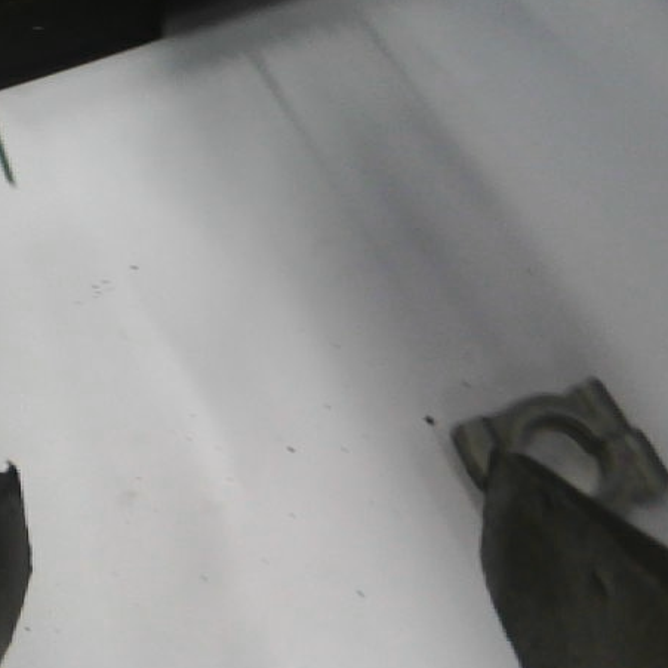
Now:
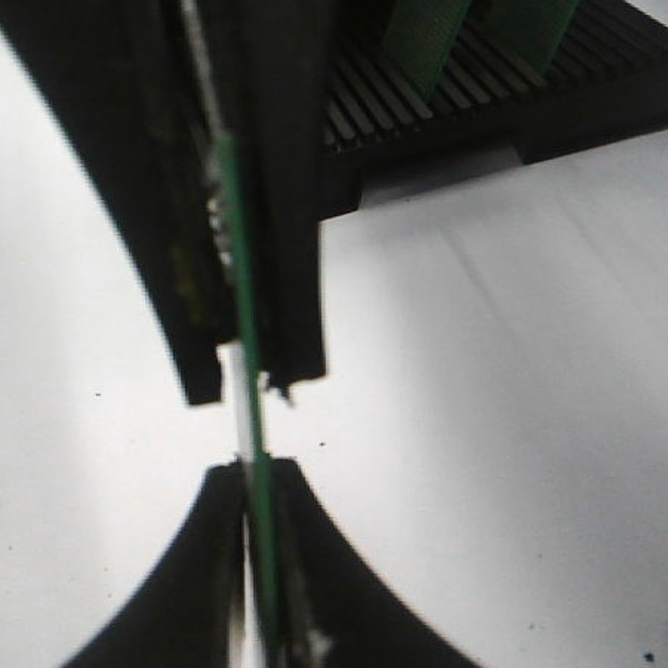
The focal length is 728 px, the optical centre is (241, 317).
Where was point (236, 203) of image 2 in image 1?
moved
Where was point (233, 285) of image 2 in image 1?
moved
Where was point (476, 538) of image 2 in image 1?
[277, 337]
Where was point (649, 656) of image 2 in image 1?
[429, 420]
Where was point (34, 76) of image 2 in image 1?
moved
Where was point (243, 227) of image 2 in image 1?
moved
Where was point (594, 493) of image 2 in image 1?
[385, 286]
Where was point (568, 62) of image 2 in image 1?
out of view
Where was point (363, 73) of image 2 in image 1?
out of view
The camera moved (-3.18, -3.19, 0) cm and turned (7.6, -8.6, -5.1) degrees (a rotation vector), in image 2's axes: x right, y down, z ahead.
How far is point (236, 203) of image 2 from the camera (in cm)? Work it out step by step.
In image 1: it moved, so can't triangulate
Estimated depth ≈ 7.9 cm
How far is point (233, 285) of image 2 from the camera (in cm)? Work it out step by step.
In image 1: it moved, so can't triangulate
Estimated depth ≈ 8.7 cm
